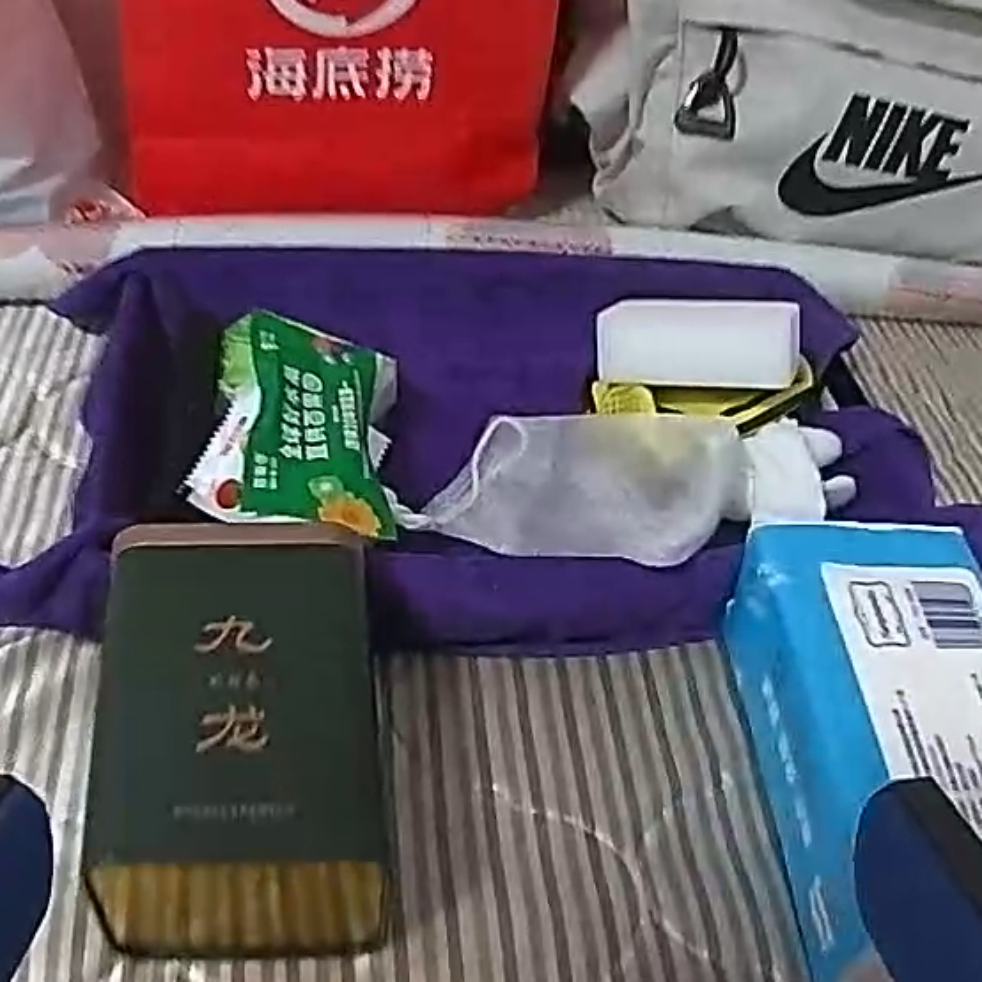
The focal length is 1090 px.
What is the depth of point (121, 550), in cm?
32.5
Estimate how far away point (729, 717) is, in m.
0.378
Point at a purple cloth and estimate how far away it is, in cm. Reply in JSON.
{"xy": [472, 325], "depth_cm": 51.9}
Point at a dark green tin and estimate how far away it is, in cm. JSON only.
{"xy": [241, 732], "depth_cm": 27.9}
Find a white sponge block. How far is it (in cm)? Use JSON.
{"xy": [718, 342], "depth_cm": 42.4}
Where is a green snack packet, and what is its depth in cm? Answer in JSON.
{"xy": [302, 412], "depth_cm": 41.0}
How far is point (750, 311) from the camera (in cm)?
43.2
